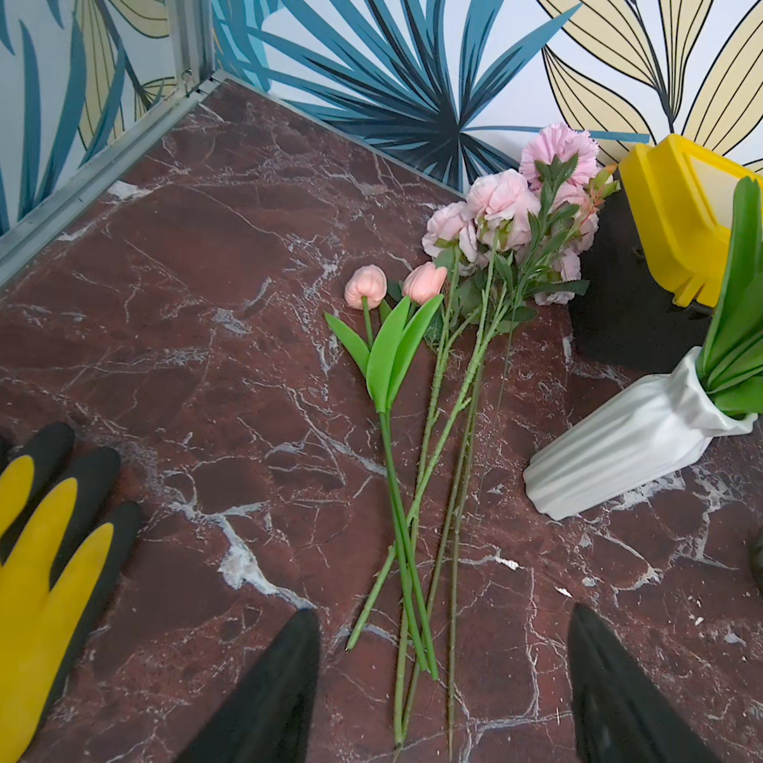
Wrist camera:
[request] From the camera's view, which way should the gripper move to reach the white ribbed vase: left or right?
[reply] right
[request] To centre the white ribbed vase in view, should the wrist camera pan right or left?
[reply] right
